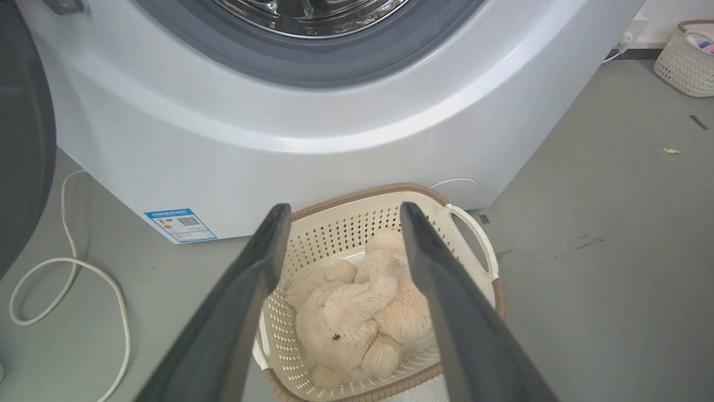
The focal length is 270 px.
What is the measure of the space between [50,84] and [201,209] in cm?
22.5

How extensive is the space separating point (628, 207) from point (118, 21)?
90.7 centimetres

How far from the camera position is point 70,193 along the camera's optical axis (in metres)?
0.601

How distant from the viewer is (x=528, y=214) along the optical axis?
1.870 feet

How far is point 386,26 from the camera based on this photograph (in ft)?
0.998

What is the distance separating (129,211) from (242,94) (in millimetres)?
481

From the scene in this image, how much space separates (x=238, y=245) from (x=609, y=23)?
2.001 ft

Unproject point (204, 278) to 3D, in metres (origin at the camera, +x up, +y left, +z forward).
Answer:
(-0.155, 0.269, 0.495)

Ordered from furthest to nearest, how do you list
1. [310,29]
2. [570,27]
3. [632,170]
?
[632,170]
[310,29]
[570,27]

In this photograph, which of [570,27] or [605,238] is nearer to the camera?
[570,27]

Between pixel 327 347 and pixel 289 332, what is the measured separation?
0.073 metres

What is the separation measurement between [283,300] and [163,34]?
359 millimetres

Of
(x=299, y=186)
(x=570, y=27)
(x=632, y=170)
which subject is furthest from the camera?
(x=632, y=170)

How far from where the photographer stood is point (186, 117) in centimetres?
29.4

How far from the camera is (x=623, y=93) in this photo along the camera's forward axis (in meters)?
0.806

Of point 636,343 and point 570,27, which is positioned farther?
point 636,343

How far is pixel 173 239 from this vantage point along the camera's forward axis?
1.586ft

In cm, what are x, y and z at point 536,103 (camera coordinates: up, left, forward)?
(11.2, -22.8, 32.6)

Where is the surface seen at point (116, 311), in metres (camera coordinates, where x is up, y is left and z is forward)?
(-0.206, 0.411, 0.462)

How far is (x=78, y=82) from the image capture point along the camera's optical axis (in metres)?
0.237

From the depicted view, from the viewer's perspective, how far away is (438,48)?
0.278 meters

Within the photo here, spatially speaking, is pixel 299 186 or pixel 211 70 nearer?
pixel 211 70

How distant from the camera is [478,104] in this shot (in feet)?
1.038
